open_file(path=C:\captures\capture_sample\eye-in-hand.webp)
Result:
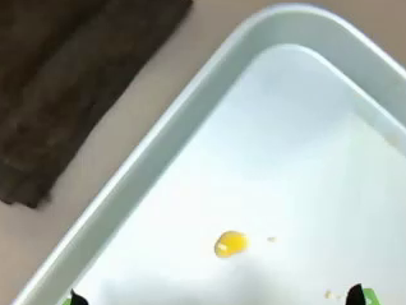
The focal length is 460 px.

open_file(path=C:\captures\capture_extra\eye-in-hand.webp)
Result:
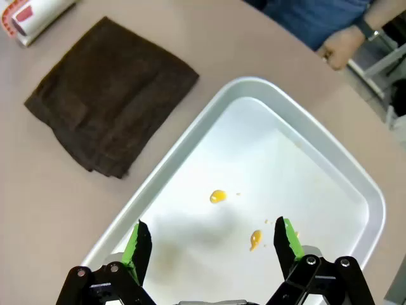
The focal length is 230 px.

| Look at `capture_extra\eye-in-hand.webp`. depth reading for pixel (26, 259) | 20.8 cm |
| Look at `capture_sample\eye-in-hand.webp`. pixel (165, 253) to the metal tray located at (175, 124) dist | 6.9 cm |
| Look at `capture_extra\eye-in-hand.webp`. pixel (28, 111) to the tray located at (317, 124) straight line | 37.3 cm |
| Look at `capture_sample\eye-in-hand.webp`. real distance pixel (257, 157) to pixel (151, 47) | 8.7 cm |
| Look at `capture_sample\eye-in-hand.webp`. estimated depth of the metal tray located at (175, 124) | 23.8 cm |
